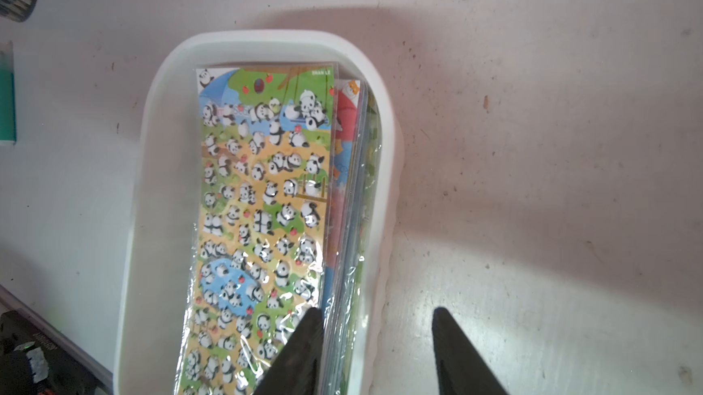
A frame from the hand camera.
Compared with the storage box @ column 167, row 195, the jaws are further to the right in the image.
In image coordinates, the gripper lies on the following side of the stickers @ column 261, row 195: right.
